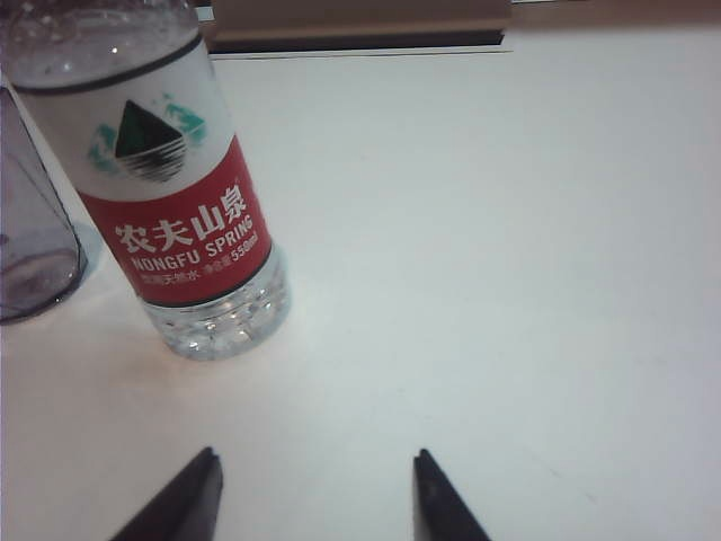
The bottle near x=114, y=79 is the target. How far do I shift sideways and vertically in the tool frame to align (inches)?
Go 3 in to the left and 2 in up.
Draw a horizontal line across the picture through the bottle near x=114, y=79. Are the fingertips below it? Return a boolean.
True.
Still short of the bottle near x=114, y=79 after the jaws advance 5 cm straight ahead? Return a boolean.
true
